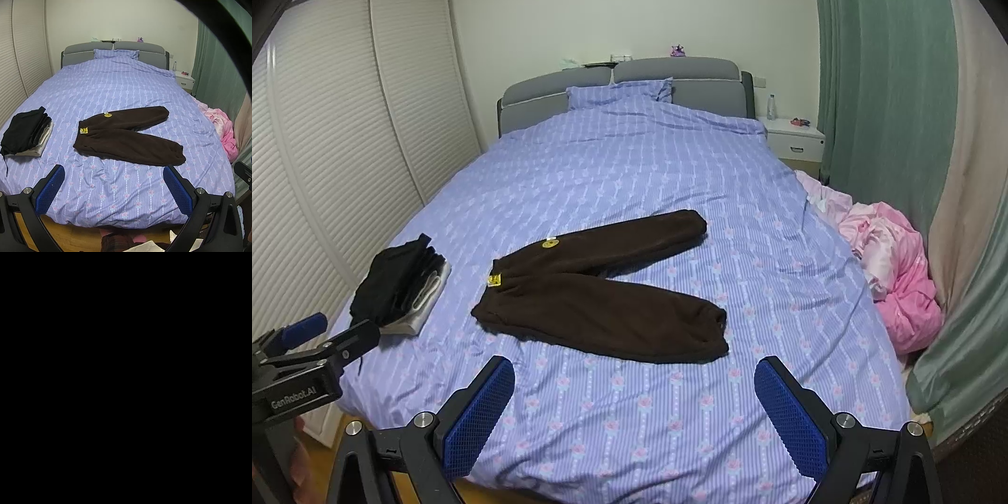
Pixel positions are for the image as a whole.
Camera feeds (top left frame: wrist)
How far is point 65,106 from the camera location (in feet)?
2.614

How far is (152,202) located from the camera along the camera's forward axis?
400mm

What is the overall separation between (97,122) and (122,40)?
6.424ft

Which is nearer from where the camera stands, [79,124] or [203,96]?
[79,124]

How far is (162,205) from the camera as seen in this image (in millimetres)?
387

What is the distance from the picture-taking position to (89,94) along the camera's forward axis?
3.039 ft

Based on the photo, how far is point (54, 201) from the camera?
1.145ft

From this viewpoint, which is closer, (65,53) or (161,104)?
(161,104)

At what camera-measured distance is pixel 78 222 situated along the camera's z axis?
0.355 m

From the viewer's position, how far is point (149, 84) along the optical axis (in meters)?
1.172

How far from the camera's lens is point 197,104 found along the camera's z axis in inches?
50.48

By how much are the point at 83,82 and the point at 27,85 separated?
52.54 inches

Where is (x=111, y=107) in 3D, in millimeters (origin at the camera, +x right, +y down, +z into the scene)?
(-97, -124, 800)

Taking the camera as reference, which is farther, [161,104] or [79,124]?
[161,104]

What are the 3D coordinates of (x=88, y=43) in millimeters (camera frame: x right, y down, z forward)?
(-606, -1472, 1700)

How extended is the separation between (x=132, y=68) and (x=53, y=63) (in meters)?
1.891

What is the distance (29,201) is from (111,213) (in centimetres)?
41.7
